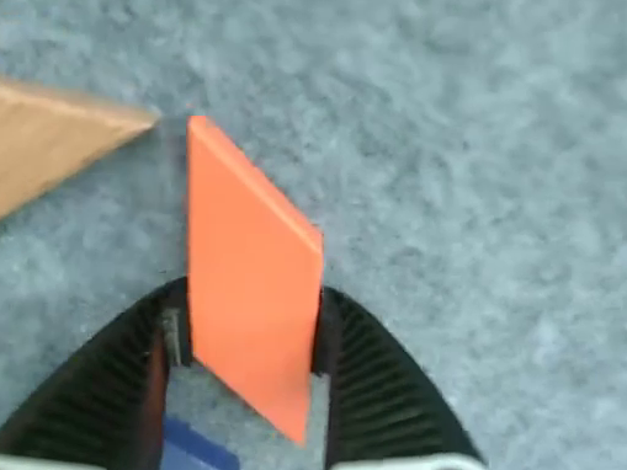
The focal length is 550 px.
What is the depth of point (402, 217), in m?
0.114
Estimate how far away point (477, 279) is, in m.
0.119
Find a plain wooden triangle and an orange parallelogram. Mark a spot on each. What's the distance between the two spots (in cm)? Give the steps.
Plain wooden triangle: pixel (11, 145), depth ~ 10.0 cm
Orange parallelogram: pixel (248, 267), depth ~ 10.4 cm
Gap across the image ~ 4.8 cm
Depth gap = 10.4 - 10.0 = 0.4 cm
Straight-line distance = sqrt(gap across the image**2 + depth gap**2) = sqrt(4.8**2 + 0.4**2) = 4.8 cm
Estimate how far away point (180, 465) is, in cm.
12.4
